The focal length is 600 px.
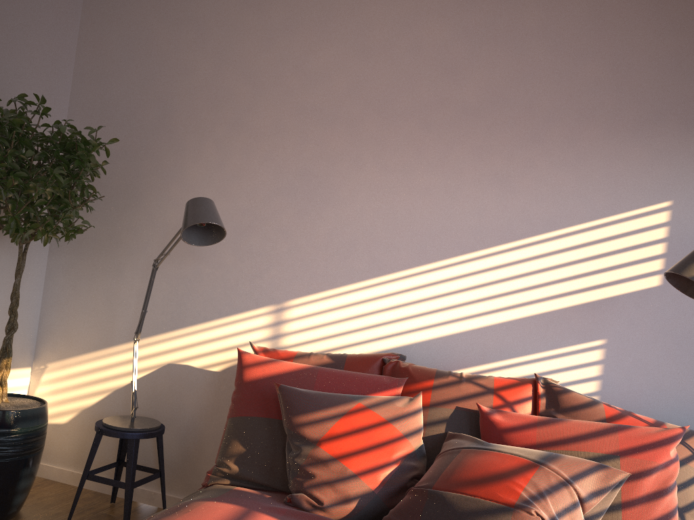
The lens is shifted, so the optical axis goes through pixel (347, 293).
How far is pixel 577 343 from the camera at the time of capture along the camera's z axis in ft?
8.92

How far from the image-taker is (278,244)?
315cm

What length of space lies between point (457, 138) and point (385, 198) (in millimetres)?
446

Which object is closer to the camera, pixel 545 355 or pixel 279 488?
pixel 279 488

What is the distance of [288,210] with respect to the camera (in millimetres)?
3139

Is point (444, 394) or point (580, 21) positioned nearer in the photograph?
point (444, 394)

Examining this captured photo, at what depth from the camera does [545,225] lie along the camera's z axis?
2780mm

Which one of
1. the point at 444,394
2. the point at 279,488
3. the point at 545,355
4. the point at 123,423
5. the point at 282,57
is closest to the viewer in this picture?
the point at 279,488

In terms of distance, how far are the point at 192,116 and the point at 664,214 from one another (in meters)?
2.44

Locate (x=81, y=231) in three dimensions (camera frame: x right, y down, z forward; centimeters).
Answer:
(-127, -29, 288)

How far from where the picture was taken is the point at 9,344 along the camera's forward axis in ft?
9.48

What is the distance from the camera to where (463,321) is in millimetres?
2863

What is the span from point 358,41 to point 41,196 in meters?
1.73

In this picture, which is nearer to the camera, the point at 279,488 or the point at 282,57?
the point at 279,488

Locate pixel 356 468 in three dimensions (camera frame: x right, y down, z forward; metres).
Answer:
(0.03, 0.61, 2.08)

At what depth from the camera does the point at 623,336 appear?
2.66m

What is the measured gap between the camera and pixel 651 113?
2.68 metres

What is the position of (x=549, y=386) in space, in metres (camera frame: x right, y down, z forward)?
(0.86, 0.40, 2.55)

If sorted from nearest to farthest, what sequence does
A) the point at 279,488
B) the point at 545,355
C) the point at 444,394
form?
the point at 279,488 < the point at 444,394 < the point at 545,355

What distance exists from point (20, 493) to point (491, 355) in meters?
2.32

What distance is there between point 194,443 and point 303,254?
1.18 meters

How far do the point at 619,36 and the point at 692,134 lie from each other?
0.56 m

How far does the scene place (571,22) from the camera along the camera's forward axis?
9.16 feet
